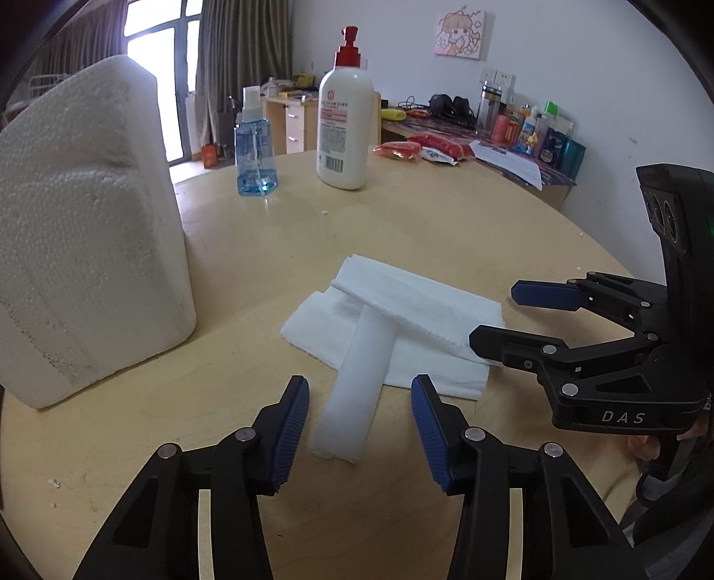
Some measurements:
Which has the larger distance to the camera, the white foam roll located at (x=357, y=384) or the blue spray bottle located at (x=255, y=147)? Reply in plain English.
Comparing the white foam roll located at (x=357, y=384) with the blue spray bottle located at (x=255, y=147), the object at greater depth is the blue spray bottle.

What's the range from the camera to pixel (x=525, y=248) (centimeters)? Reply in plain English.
The camera is separated from pixel (x=525, y=248) by 25.8cm.

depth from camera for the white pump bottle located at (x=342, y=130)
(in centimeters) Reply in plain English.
The camera is separated from the white pump bottle located at (x=342, y=130) by 24.3cm.

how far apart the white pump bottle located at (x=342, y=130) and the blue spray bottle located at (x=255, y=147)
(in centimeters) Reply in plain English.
In the real scene, the white pump bottle located at (x=342, y=130) and the blue spray bottle located at (x=255, y=147) are separated by 9.5cm, point to point.

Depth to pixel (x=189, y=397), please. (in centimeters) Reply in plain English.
The range from the camera to pixel (x=189, y=397) is 12.3cm.

